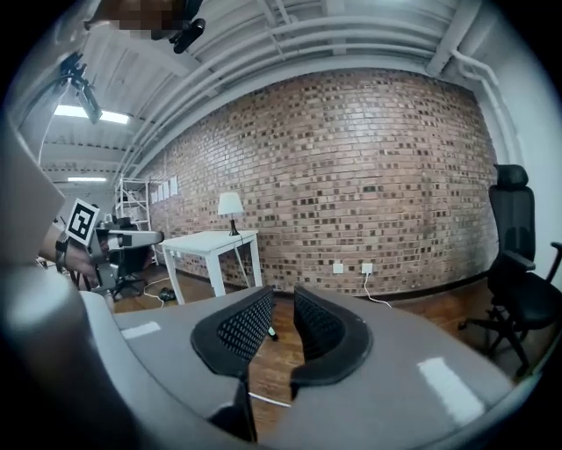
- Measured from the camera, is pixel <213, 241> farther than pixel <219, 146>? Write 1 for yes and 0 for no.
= 0
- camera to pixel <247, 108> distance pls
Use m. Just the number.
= 1.19
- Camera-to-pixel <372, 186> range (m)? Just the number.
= 0.93
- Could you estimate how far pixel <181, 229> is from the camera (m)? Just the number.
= 1.73
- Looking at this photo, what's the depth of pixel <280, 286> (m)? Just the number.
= 1.30
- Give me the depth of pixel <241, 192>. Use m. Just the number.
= 1.31
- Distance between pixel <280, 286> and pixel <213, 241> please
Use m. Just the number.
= 0.81
